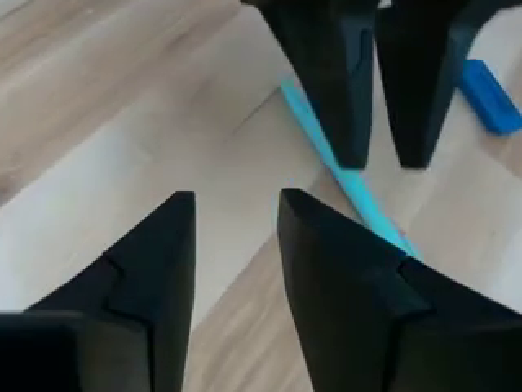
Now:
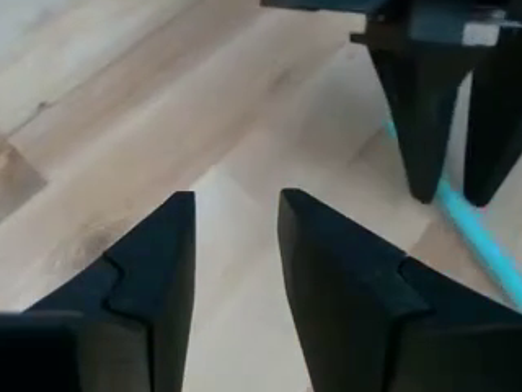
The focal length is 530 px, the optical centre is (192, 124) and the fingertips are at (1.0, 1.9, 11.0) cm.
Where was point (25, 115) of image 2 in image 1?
out of view
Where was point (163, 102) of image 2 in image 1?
[60, 56]
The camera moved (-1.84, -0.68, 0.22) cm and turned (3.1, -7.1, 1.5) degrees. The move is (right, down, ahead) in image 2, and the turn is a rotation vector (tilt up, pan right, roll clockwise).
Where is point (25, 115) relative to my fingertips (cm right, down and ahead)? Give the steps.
Match in image 1: out of view, so can't triangulate
Depth by eye ≈ 24.9 cm
Right of the camera = (x - centre x) × depth / focal length = (25 - 192) × 24.9 / 530 = -7.8 cm
Down from the camera = (y - centre y) × depth / focal length = (115 - 124) × 24.9 / 530 = -0.4 cm
Offset = (right, down, depth) - fingertips = (-7.8, -0.4, 24.9) - (1.0, 1.9, 11.0) = (-8.8, -2.3, 13.9) cm
Would closing now pinch that exact spot? no
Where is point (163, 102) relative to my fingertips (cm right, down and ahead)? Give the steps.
Match in image 1: (60, 56)
Lens distortion: small
Without the rotation = (60, 56) rotated by (-3.1, 7.1, -1.5) degrees = (127, 89)
Parallax in x = 127 - 163 = -36 px
Pixels from centre = 127 - 192 = -65 px
Depth = (focal length × move right - pixels from centre × move ahead) / parallax = (530 × (-1.84) - (-65) × 0.22) / (-36) = (-975.2 - (-14.3)) / (-36) = -960.9 / (-36) = 26.7 cm
Right of the camera = (x - centre x) × depth / focal length = (163 - 192) × 26.7 / 530 = -1.5 cm
Down from the camera = (y - centre y) × depth / focal length = (102 - 124) × 26.7 / 530 = -1.1 cm
Offset = (right, down, depth) - fingertips = (-1.5, -1.1, 26.7) - (1.0, 1.9, 11.0) = (-2.5, -3.0, 15.7) cm
Would closing now pinch that exact spot? no
